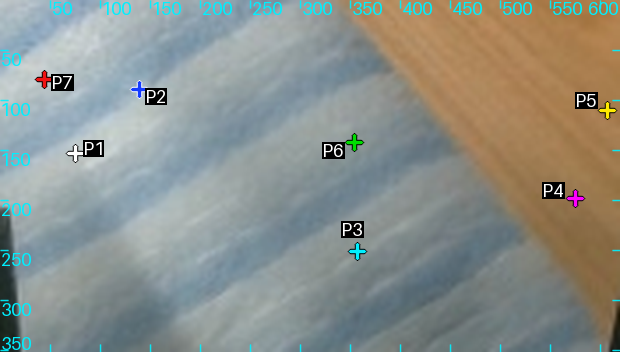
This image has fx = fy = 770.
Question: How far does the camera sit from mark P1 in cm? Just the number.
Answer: 13.7

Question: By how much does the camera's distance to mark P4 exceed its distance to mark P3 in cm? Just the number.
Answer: 2.6

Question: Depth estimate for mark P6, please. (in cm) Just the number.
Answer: 13.6

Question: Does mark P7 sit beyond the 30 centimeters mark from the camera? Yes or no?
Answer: No.

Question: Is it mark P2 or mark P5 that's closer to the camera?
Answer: mark P2

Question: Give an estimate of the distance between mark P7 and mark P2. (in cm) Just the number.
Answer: 1.9

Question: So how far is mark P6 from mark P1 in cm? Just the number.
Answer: 5.0

